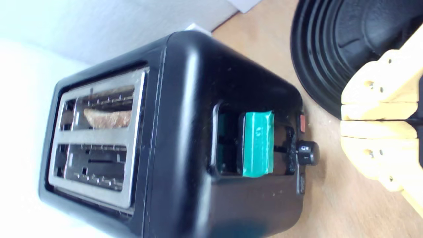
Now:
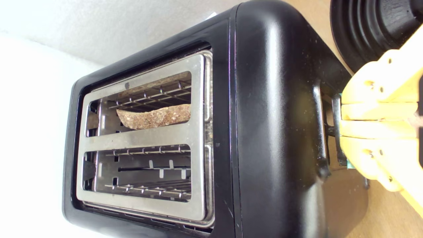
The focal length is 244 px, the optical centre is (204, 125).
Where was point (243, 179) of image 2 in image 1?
[157, 179]
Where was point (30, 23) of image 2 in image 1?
[25, 25]
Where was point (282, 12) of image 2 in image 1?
[201, 46]
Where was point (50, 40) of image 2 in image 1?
[43, 41]
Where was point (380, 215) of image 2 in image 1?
[317, 222]
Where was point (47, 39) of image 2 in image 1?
[40, 40]
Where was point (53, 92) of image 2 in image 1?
[42, 88]
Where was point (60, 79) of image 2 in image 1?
[50, 77]
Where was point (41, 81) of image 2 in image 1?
[32, 78]
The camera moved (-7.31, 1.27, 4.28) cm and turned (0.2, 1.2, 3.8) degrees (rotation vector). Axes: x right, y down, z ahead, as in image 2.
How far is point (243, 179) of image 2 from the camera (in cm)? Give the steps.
In image 1: (157, 179)
Lens distortion: small
Corrected for the turn = (157, 179) rotated by (-0.2, -1.2, -3.8) degrees = (155, 183)
Parallax in x = 155 - 243 = -88 px
Pixels from centre = 155 - 204 = -49 px
Depth = (focal length * move right - pixels from centre * move ahead) / parallax = (244 * (-7.31) - (-49) * 4.28) / (-88) = (-1783.64 - (-209.72)) / (-88) = -1573.92 / (-88) = 17.9 cm
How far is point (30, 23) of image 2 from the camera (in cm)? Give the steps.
In image 1: (25, 25)
Lens distortion: small
Corrected for the turn = (25, 25) rotated by (-0.2, -1.2, -3.8) degrees = (11, 37)
Parallax in x = 11 - 30 = -19 px
Pixels from centre = 11 - 204 = -193 px
Depth = (focal length * move right - pixels from centre * move ahead) / parallax = (244 * (-7.31) - (-193) * 4.28) / (-19) = (-1783.64 - (-826.04)) / (-19) = -957.6 / (-19) = 50.4 cm
